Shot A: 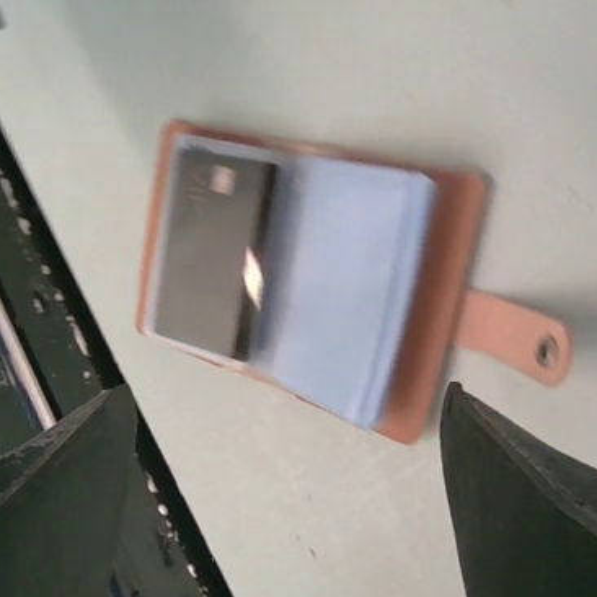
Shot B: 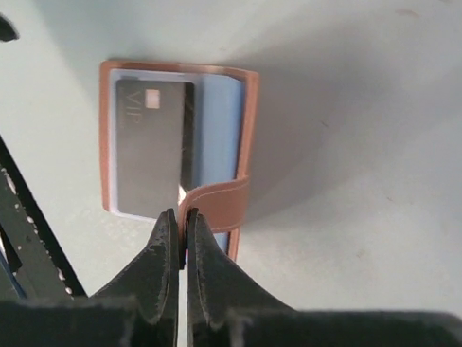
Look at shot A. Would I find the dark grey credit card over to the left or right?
left
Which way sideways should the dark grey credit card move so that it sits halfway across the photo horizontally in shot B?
right
